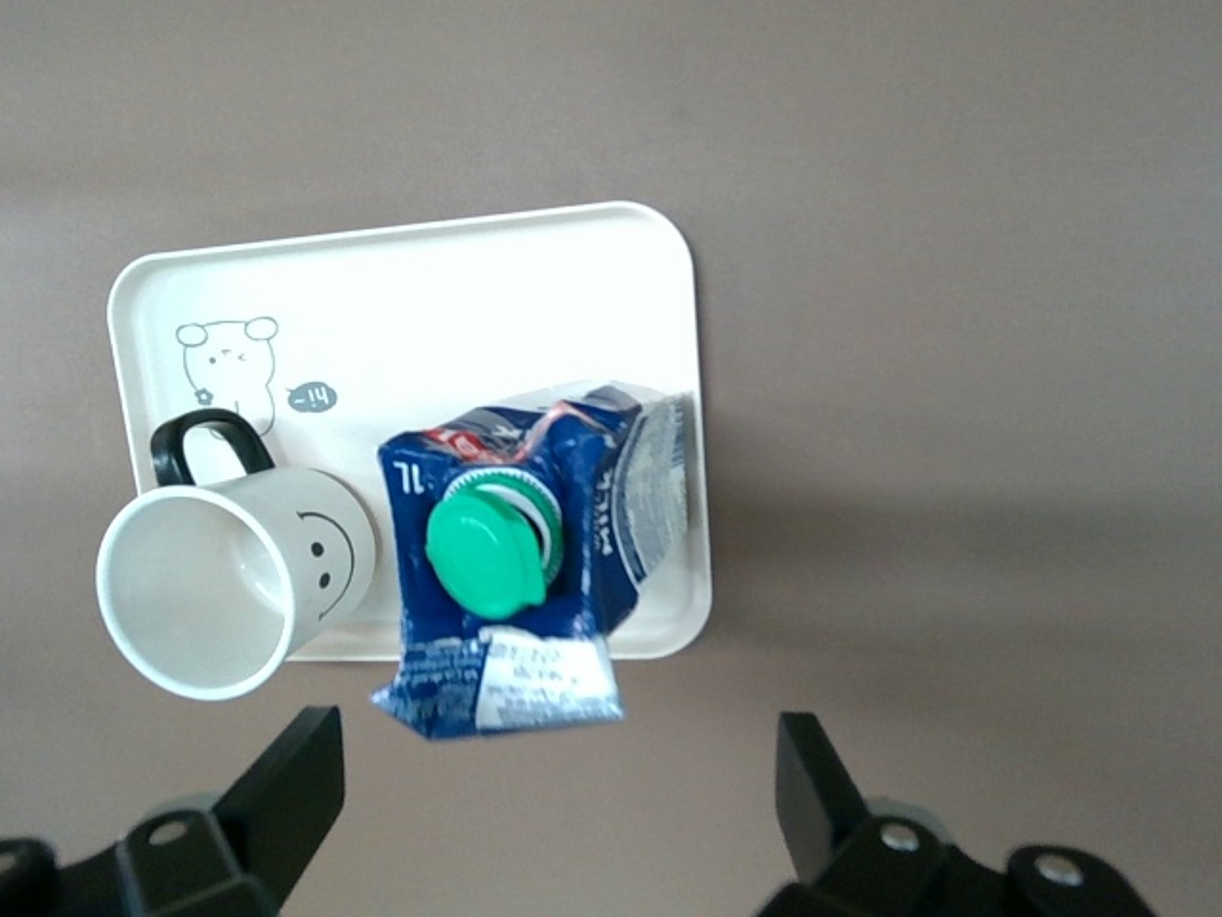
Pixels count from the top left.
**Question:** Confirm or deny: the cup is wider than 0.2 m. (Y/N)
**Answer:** N

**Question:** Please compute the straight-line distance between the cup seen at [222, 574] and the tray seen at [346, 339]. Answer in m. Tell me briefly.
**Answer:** I'd say 0.139 m.

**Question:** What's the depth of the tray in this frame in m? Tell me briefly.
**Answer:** Its depth is about 0.382 m.

